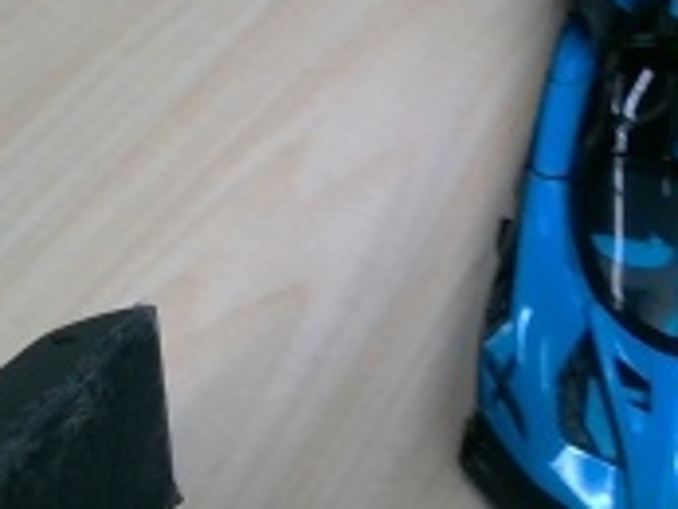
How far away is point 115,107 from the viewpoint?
20.7 cm

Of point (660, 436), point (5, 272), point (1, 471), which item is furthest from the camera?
point (5, 272)

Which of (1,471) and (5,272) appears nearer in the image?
(1,471)

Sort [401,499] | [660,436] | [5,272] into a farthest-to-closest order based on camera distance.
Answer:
[5,272]
[401,499]
[660,436]

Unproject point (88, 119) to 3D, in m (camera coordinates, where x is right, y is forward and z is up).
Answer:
(-0.056, 0.207, 0.031)

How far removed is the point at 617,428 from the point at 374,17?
124mm

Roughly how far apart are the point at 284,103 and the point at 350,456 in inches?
3.40

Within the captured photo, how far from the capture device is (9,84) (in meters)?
0.22

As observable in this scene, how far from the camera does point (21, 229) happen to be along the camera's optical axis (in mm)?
192

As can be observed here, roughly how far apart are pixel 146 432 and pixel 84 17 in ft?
0.53

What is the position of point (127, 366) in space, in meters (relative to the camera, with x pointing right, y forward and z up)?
(-0.020, 0.086, -0.011)

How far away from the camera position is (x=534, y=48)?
20.1cm

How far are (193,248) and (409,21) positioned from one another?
0.256ft

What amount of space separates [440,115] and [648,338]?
79mm

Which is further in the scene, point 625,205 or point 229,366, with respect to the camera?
point 229,366

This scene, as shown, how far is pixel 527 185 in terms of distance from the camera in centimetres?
15.2

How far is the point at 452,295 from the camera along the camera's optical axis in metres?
0.17

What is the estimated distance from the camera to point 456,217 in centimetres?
17.8

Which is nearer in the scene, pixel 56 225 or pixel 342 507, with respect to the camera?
pixel 342 507

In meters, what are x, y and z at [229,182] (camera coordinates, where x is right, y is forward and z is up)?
(-0.023, 0.192, 0.016)

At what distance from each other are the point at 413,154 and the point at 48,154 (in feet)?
0.27

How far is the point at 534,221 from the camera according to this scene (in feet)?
0.48

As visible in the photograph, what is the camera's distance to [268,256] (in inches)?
7.08
